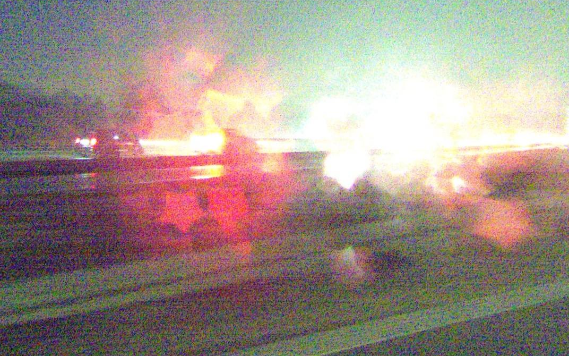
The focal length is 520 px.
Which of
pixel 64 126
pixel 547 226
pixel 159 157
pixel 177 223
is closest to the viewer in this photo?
pixel 177 223

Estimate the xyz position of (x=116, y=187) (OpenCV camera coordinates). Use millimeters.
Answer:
(-4008, 221, 12176)

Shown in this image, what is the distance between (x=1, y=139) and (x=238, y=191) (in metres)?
22.3

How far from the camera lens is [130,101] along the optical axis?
40.5 ft

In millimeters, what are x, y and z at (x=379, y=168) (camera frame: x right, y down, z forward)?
(3629, -394, 20911)

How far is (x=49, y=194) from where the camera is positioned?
10.5m

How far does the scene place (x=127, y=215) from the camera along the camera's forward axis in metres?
8.88

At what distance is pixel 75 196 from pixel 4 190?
1585 millimetres

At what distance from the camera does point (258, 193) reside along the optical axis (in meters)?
12.2

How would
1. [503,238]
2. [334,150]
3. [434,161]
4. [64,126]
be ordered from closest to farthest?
[503,238]
[334,150]
[64,126]
[434,161]

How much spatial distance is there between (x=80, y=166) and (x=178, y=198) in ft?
8.73

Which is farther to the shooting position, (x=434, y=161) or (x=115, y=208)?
(x=434, y=161)

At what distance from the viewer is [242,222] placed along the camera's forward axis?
28.4 feet

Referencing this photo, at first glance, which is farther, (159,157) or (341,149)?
(341,149)

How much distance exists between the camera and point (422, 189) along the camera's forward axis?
14.1 m

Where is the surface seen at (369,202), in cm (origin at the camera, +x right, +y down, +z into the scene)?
(176, 49, 1152)

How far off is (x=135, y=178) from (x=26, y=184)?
8.64ft

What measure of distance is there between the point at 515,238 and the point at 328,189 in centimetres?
676

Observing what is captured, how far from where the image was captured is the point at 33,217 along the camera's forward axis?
26.2ft

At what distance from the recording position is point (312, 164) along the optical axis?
2211 cm

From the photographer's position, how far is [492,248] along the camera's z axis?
260 inches

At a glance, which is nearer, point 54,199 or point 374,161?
point 54,199

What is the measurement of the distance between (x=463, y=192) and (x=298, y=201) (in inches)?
186
